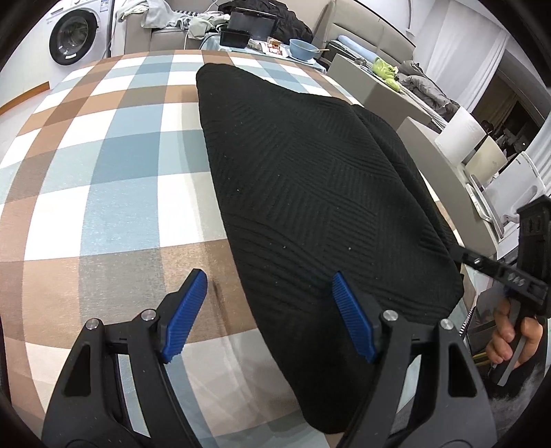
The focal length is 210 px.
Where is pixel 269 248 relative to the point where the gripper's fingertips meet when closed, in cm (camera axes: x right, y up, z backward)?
(0.0, 1.3, -1.6)

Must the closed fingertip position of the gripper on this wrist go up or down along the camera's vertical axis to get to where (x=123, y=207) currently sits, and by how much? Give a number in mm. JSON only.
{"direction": "up", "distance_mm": 43}

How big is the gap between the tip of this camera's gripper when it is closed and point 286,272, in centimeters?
1.6

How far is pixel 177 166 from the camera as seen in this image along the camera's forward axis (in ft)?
0.67

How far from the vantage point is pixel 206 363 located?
0.12 meters

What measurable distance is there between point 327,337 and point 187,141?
0.798 feet

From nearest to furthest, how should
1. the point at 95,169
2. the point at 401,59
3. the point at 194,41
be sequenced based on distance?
the point at 95,169 < the point at 194,41 < the point at 401,59

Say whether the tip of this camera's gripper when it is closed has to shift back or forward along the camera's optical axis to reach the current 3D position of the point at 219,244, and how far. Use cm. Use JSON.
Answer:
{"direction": "forward", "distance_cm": 4.1}

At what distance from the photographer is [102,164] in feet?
0.57

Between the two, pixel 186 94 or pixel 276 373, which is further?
pixel 186 94

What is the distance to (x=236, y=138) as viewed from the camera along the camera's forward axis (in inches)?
7.52

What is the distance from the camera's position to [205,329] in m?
0.13

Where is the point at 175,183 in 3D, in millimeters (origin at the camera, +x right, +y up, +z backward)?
(-92, 32, -191)

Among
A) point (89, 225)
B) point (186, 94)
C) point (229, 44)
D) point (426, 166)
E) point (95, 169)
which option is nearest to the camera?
point (89, 225)

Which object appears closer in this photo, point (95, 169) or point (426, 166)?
point (95, 169)

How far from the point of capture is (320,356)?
11.8 centimetres

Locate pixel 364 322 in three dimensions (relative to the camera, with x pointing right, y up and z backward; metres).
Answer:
(0.038, -0.042, -0.071)

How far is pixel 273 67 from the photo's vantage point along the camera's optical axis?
1.598ft

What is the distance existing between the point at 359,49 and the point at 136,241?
11.128ft

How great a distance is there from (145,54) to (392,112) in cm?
108.4

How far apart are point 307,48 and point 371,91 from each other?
72.2 centimetres

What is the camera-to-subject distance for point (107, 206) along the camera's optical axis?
153 mm

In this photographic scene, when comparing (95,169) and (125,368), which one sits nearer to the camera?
(125,368)

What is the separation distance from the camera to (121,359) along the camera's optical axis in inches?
3.74

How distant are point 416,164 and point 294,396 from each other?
23.45 inches

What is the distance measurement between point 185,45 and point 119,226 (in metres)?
1.90

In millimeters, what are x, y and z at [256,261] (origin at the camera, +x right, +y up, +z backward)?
(-9, -30, -142)
